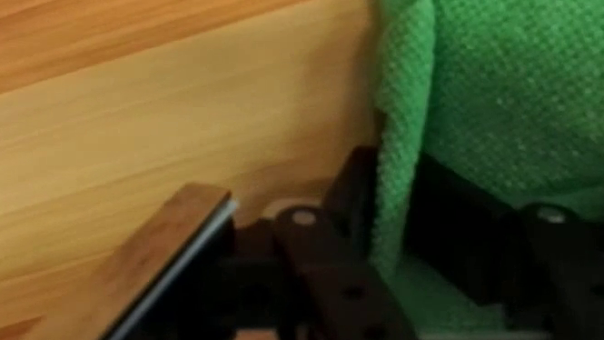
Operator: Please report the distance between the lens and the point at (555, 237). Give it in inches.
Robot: Roughly 4.6 inches
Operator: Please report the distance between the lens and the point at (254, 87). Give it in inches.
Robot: Roughly 6.4 inches
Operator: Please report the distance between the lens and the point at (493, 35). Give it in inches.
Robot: Roughly 5.5 inches
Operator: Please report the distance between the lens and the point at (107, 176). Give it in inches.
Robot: Roughly 6.7 inches
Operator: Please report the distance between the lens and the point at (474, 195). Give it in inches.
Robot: Roughly 5.4 inches
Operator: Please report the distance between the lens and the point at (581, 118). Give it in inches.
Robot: Roughly 5.4 inches
